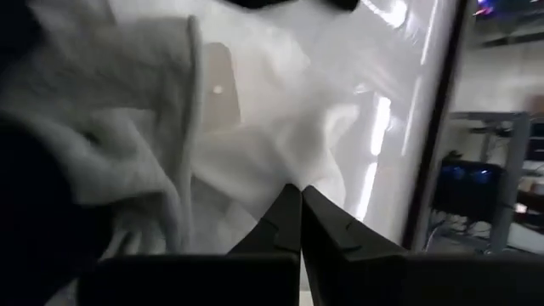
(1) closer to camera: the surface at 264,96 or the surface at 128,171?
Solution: surface at 128,171
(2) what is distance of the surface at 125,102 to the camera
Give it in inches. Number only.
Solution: 3.9
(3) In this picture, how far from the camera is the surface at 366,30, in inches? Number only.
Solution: 9.7
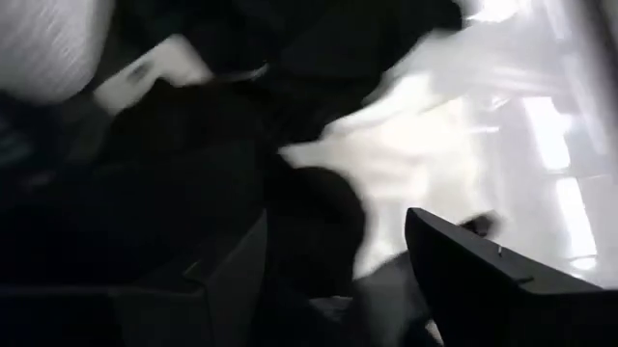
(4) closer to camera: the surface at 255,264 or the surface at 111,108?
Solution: surface at 255,264
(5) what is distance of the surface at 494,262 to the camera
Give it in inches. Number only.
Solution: 2.6
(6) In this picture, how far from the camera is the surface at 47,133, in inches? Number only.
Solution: 5.1
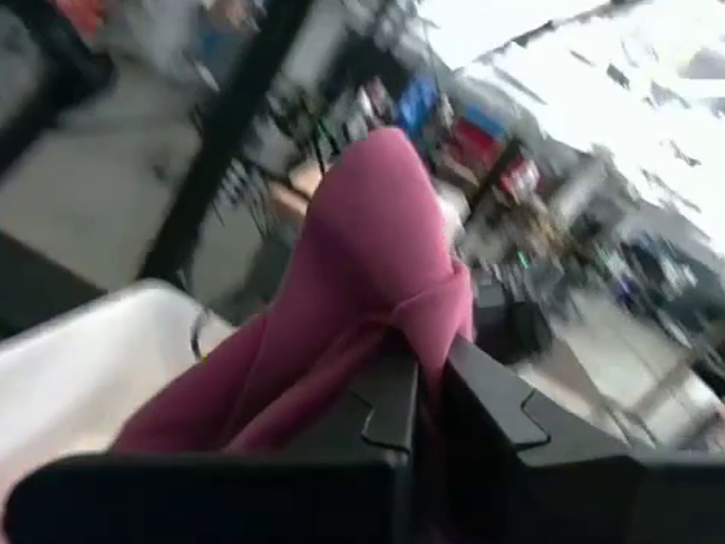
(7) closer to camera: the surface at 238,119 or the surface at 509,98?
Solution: surface at 238,119
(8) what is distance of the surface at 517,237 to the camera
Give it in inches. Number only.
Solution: 169.0
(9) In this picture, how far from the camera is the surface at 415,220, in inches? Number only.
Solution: 4.2
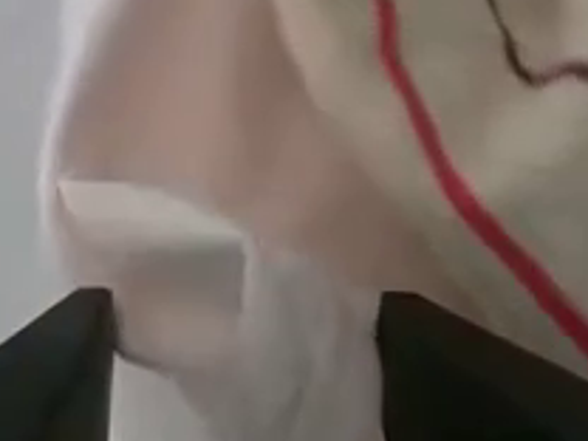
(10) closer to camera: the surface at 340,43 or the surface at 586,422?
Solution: surface at 586,422
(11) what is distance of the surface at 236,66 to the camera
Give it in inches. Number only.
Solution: 4.6
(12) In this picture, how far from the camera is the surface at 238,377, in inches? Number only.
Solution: 4.4
